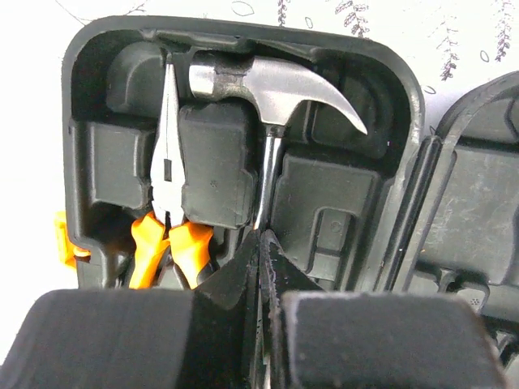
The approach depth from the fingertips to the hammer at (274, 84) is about 2.9 cm.
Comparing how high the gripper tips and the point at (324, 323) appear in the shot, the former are higher.
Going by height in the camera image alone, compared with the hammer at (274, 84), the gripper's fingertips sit lower.
